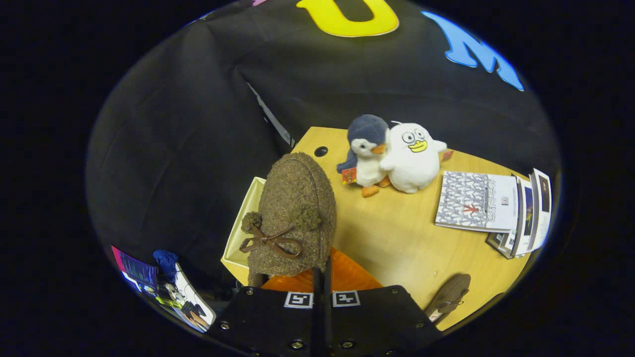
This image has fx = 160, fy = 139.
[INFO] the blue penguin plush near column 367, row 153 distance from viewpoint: 13 inches.
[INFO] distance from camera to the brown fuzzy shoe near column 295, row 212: 5 inches.
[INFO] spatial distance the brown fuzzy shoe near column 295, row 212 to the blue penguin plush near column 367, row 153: 11 inches.
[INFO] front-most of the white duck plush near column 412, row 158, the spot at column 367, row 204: The white duck plush near column 412, row 158.
